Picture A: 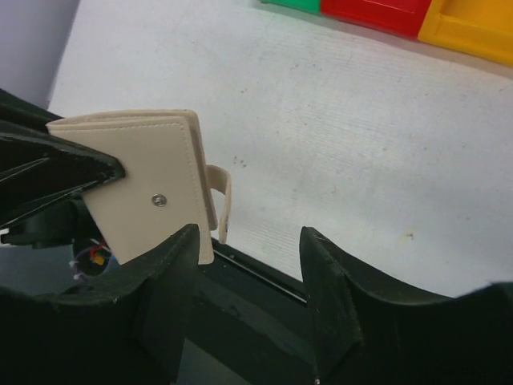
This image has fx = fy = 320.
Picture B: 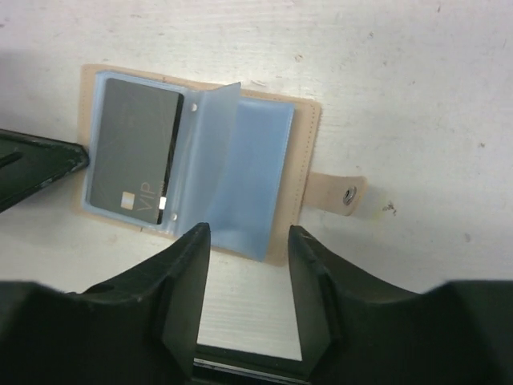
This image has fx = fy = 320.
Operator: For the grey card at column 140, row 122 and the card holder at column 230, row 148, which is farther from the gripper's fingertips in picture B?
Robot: the grey card
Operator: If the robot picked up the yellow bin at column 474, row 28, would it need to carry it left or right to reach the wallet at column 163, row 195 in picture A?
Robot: left
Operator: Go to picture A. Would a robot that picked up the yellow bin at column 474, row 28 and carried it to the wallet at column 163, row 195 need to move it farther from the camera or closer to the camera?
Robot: closer
